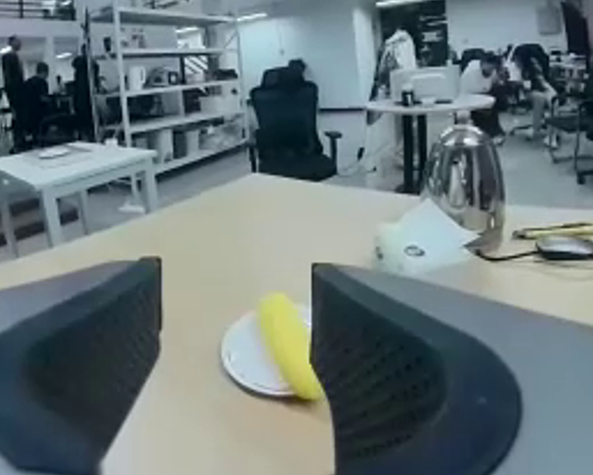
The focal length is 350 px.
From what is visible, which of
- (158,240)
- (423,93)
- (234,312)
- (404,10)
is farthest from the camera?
(404,10)

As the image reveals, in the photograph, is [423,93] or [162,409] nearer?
[162,409]

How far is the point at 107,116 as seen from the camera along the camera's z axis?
10.887 feet

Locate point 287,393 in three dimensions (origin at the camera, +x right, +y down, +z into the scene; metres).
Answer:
(-0.007, 0.163, 0.383)

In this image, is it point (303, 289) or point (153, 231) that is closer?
point (303, 289)

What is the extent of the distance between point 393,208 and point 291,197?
10.52 inches

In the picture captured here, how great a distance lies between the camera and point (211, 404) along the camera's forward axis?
1.270 ft

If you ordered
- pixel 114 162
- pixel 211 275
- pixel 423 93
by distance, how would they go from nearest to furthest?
pixel 211 275 → pixel 114 162 → pixel 423 93

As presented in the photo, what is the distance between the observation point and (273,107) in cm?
238.7

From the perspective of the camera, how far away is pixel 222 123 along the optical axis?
4324 millimetres

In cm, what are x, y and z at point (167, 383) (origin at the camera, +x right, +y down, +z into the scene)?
(-14.2, 17.8, 41.0)

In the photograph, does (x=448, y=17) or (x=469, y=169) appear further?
(x=448, y=17)

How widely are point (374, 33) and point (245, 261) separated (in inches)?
197.02

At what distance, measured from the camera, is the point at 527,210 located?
0.703 m

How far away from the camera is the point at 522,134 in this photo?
405.0 centimetres

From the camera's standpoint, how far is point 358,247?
2.249 ft

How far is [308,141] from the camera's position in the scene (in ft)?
8.141

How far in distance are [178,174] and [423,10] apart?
13.083ft

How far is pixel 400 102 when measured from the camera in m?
2.395

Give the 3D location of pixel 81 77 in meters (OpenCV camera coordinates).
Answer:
(-2.409, -1.631, 3.117)

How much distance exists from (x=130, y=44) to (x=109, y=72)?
3.135 feet

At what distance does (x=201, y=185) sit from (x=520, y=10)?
4880 mm

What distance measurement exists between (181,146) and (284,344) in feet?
12.142
